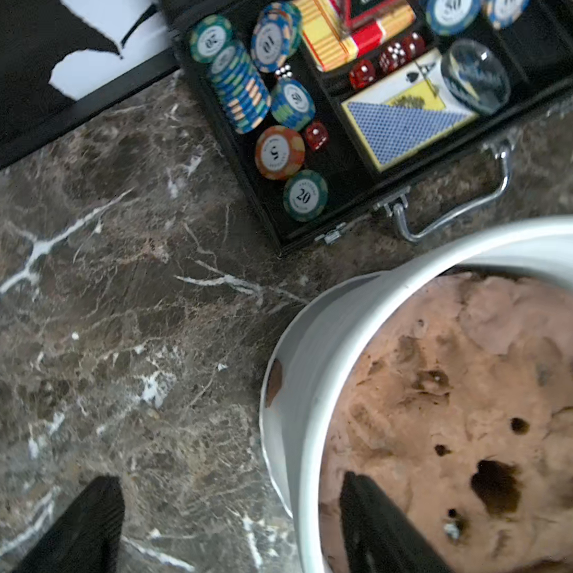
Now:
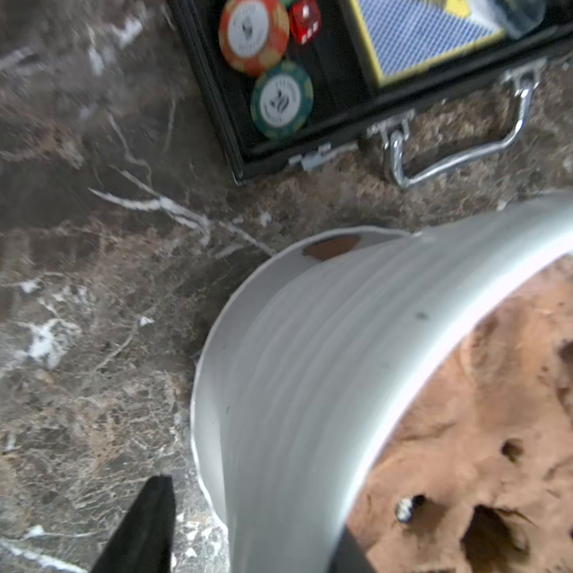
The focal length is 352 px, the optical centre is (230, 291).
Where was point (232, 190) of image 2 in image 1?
[276, 262]
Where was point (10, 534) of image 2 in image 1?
[137, 536]
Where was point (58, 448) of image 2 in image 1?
[166, 467]
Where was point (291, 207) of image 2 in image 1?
[323, 269]
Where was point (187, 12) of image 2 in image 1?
[230, 149]
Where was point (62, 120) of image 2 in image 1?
[154, 231]
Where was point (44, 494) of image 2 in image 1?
[159, 504]
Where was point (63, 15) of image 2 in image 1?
[150, 163]
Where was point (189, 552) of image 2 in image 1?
[272, 552]
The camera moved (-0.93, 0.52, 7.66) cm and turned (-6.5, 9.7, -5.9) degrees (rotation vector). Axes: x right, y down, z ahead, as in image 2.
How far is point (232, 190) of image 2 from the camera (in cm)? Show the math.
Same point in image 1: (276, 262)
Lens distortion: small, but non-square pixels can throw off triangulation
Depth ≈ 23.3 cm
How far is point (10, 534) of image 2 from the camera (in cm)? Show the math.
Same point in image 1: (137, 536)
Lens distortion: small, but non-square pixels can throw off triangulation
Depth ≈ 22.1 cm
